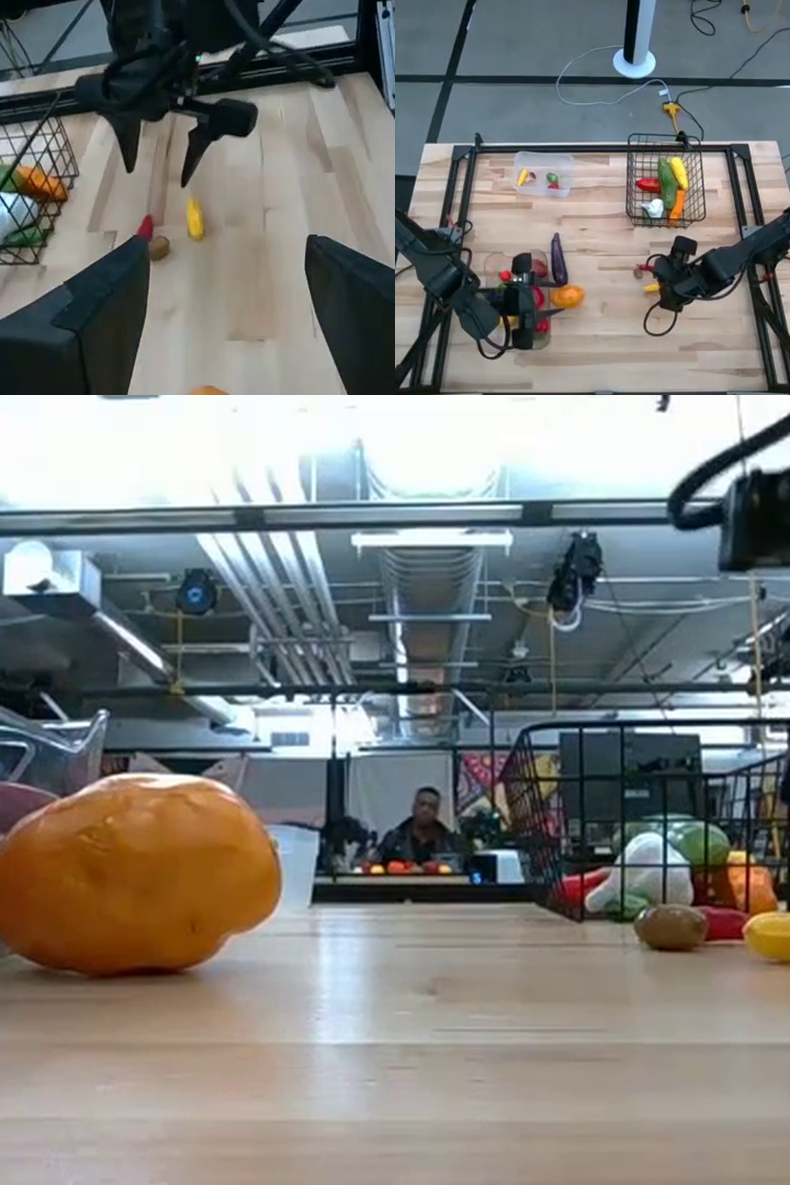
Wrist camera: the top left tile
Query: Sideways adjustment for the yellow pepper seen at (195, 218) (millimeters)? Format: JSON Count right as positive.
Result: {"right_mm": -9}
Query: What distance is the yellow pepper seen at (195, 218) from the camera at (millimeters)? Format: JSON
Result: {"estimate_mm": 443}
